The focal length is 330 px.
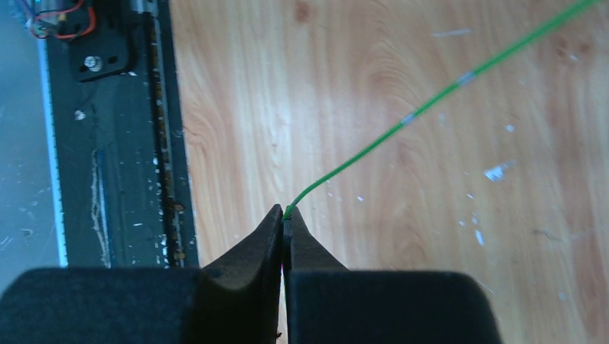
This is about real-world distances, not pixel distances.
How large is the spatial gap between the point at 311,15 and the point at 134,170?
20.1cm

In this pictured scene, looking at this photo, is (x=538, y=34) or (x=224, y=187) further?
(x=224, y=187)

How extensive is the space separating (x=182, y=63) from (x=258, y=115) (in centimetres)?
8.6

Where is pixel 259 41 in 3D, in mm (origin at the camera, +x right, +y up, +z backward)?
(-35, 101, -254)

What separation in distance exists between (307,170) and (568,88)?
16.8 cm

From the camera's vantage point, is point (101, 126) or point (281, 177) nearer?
point (281, 177)

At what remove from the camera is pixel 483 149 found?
0.683 ft

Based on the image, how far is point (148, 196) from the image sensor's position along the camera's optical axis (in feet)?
0.947

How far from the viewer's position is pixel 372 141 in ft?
0.751

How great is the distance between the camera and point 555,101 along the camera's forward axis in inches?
7.72

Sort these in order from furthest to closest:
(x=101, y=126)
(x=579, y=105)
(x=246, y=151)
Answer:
1. (x=101, y=126)
2. (x=246, y=151)
3. (x=579, y=105)

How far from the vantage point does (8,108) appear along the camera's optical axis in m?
0.337

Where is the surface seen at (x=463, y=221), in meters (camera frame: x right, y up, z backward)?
(0.102, -0.032, -0.213)

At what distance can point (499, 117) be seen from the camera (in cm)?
20.5

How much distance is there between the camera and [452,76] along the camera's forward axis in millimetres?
213

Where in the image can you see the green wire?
(437, 100)

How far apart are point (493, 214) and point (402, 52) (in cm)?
12.1

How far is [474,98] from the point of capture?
0.209 m
